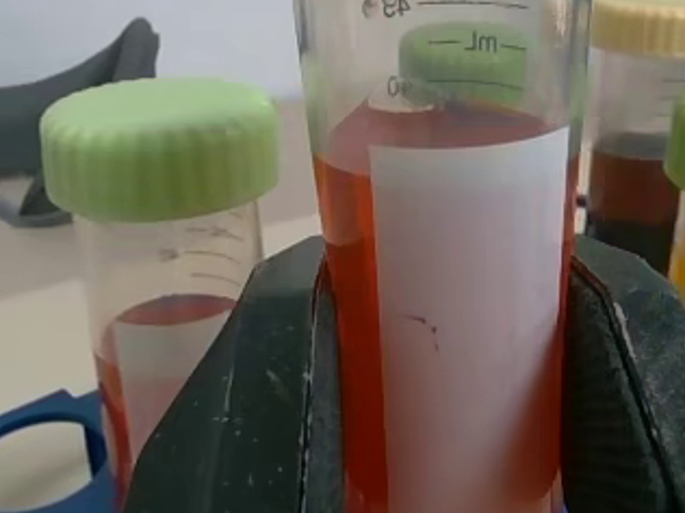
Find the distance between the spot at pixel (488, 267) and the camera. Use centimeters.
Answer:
7.6 cm
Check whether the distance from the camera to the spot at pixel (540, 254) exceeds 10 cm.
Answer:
Nope
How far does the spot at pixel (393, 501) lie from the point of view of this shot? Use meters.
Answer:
0.088 m
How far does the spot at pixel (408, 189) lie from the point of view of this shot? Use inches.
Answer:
3.0 in
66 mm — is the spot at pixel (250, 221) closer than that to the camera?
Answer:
Nope
